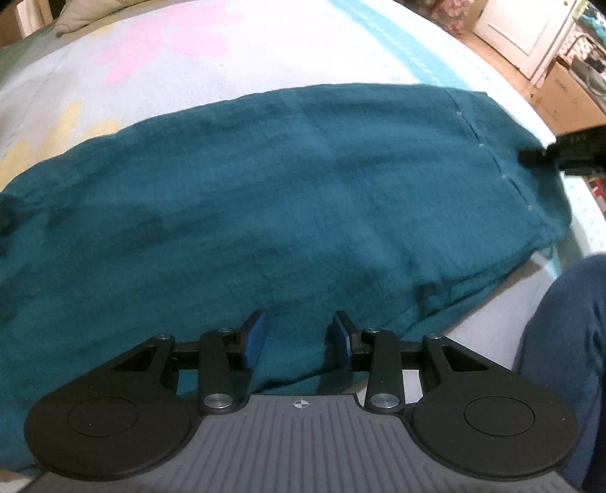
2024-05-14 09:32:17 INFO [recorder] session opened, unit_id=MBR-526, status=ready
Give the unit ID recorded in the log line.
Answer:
MBR-526
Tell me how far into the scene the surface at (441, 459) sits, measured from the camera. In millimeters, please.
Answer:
41
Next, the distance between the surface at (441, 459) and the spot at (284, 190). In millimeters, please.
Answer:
168
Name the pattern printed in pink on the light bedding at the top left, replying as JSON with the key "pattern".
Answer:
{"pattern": "flower"}
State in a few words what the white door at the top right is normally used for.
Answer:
Closing off a room or space
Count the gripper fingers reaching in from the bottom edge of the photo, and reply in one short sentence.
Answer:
There are two gripper fingers.
